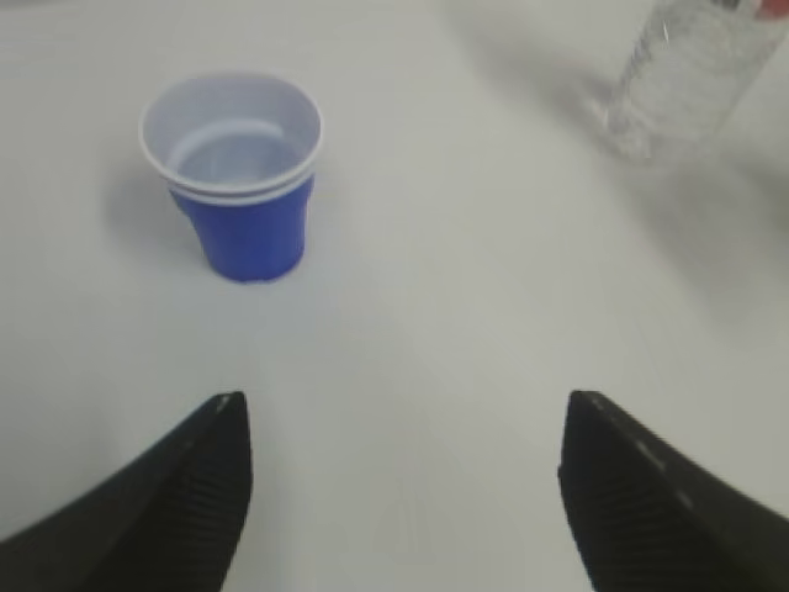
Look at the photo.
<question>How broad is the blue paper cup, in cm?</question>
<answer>6.7cm</answer>
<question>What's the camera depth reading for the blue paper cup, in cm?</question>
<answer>27.5cm</answer>
